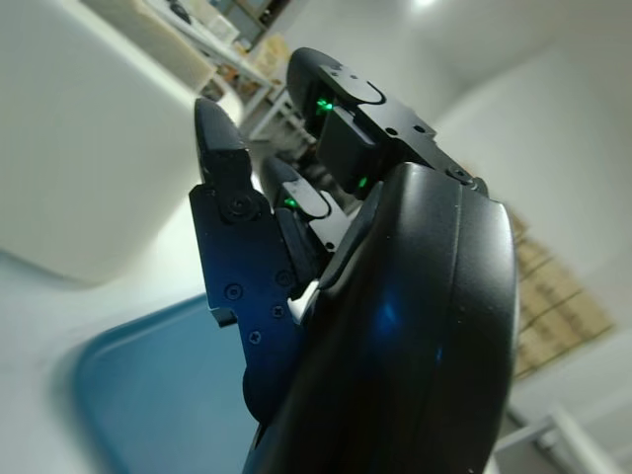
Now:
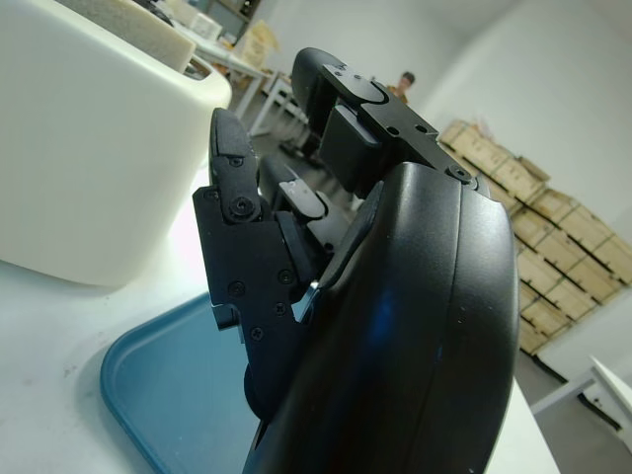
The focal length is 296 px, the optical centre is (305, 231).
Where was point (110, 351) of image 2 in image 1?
[86, 347]
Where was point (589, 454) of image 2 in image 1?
out of view
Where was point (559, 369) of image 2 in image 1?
[521, 411]
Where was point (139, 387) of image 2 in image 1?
[111, 389]
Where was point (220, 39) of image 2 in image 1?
[235, 43]
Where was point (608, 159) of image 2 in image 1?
[588, 215]
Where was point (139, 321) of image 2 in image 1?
[120, 320]
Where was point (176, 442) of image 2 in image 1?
[141, 451]
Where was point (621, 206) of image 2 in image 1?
[595, 262]
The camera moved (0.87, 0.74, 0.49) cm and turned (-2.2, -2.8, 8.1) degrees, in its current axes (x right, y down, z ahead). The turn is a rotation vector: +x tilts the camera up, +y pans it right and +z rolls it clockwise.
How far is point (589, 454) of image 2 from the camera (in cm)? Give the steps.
In image 1: out of view, so can't triangulate
Estimated depth: about 217.5 cm
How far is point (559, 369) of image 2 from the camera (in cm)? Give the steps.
In image 1: (521, 411)
Lens distortion: small
Without the rotation = (521, 411) rotated by (2.2, 2.8, -8.1) degrees = (562, 369)
Disparity in x = 562 - 559 = 3 px, too small to triangulate
Estimated depth: about 301.5 cm
